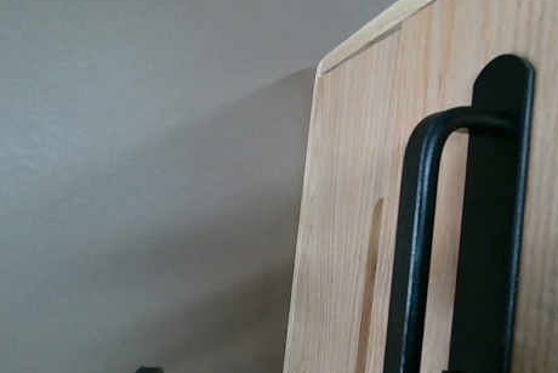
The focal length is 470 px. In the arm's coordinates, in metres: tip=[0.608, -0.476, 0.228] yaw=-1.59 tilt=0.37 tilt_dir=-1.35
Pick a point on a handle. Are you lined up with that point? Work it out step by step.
Handle: pixel (409, 305)
Where the gripper would land: (216, 248)
Error right in the image ≈ 0.027 m
Error up in the image ≈ 0.022 m (as if seen from straight overhead; perspective puts the point's pixel below the landing spot)
Image right, in the arm's axes = (cos(yaw), sin(yaw)) = (cos(-1.59), sin(-1.59)) = (-0.019, -1.000)
Image up, in the arm's axes = (-sin(yaw), cos(yaw)) = (1.000, -0.019)
Move = error right × image right + error up × image up = 0.027 × (-0.019, -1.000) + 0.022 × (1.000, -0.019) = (0.021, -0.027) m
Goal = tip + move = (0.608, -0.476) + (0.021, -0.027) = (0.629, -0.503) m
Distance to move = √(0.021² + (-0.027)²) = 0.034 m
Lined up (within 0.02 m)? 0.034 ≥ 0.02, so no
